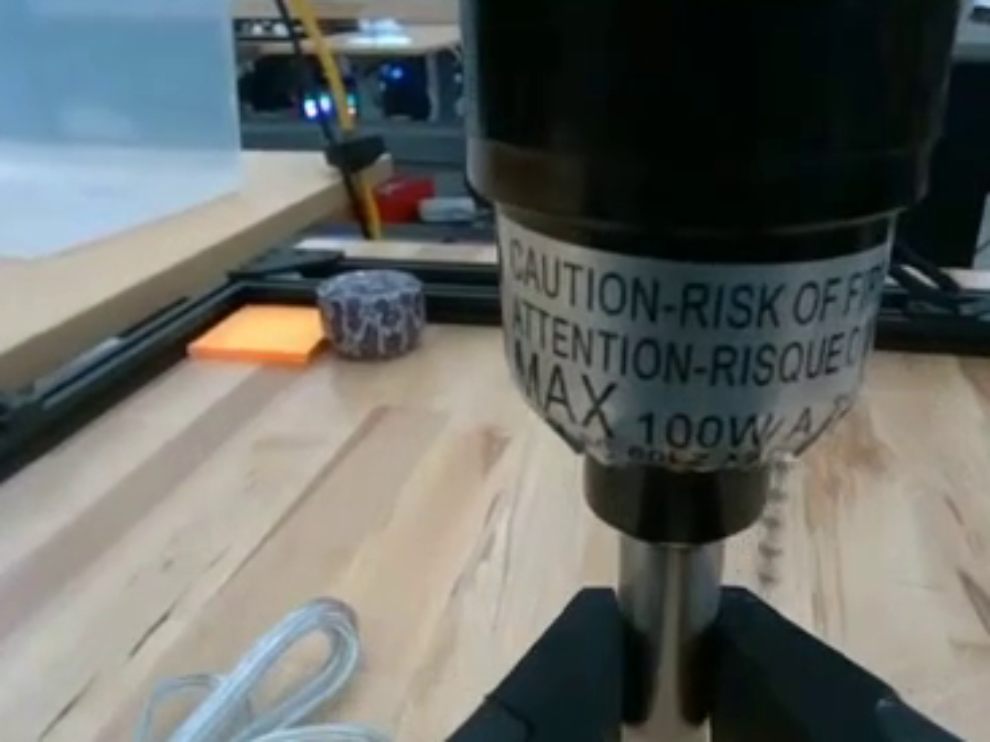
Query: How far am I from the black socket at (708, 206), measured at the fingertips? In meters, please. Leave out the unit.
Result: 0.059
